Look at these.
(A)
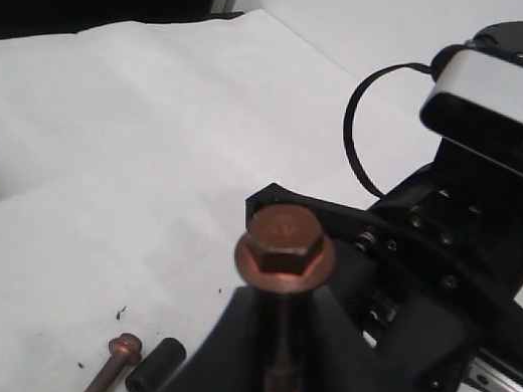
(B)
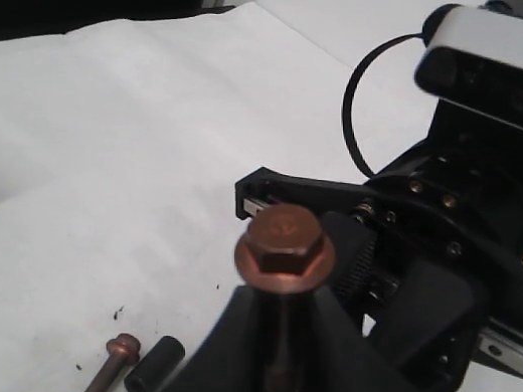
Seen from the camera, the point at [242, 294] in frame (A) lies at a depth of 10.9 cm.
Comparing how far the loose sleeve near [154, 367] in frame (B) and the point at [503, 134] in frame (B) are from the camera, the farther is the loose sleeve near [154, 367] in frame (B).
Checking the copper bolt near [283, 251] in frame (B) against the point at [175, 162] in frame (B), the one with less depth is the copper bolt near [283, 251] in frame (B).
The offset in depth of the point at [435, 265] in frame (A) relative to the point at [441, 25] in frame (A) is -50.0 cm.
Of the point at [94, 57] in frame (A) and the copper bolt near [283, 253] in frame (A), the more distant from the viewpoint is the point at [94, 57] in frame (A).
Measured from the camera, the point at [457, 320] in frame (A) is 16.1 cm away.
